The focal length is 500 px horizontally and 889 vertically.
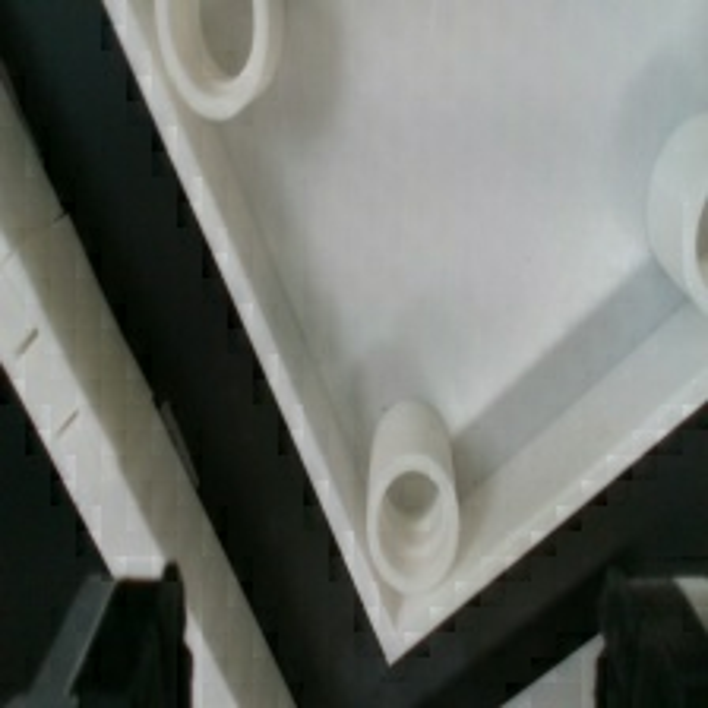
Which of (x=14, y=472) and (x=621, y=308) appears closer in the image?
(x=621, y=308)

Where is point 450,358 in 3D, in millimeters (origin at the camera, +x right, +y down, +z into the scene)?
(35, 2, 189)

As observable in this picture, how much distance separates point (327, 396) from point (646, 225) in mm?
119

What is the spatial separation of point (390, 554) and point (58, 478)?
141mm

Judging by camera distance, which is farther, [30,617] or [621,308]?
[30,617]

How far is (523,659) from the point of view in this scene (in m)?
0.22

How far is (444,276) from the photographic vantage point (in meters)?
0.18

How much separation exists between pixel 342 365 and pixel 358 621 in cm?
6.9

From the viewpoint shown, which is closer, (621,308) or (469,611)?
(621,308)

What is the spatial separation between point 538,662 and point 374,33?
6.38 inches

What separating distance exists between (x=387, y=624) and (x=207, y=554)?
0.238ft

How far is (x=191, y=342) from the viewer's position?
193 millimetres

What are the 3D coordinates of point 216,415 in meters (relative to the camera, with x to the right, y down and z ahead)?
(-0.057, 0.015, 0.199)

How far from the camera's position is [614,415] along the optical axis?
171mm

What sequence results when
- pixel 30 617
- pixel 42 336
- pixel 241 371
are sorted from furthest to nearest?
pixel 30 617 > pixel 241 371 > pixel 42 336

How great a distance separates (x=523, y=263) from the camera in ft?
0.59

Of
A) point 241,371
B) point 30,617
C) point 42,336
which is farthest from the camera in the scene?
point 30,617

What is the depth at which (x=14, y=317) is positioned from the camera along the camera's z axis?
16.6cm

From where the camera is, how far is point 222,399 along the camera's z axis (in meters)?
0.20

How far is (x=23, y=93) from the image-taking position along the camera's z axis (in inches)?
6.92

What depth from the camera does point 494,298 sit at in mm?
184

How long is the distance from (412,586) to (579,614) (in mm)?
84

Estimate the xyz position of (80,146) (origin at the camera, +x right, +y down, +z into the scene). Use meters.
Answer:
(-0.099, -0.040, 0.179)
